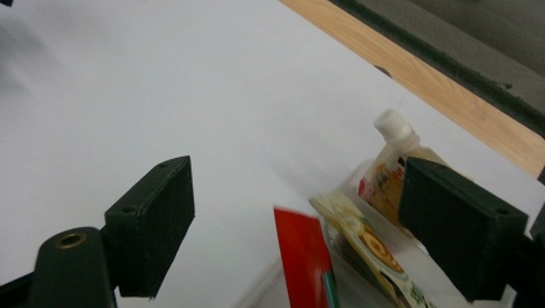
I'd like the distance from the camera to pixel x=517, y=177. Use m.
Around 0.346 metres.
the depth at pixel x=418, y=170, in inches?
Estimated at 3.5 inches.
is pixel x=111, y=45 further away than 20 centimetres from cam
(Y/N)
Y
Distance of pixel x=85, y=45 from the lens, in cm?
Roughly 39.9 centimetres.
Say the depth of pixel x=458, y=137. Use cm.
36.5 centimetres, roughly.
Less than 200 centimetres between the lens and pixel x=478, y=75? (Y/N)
Y
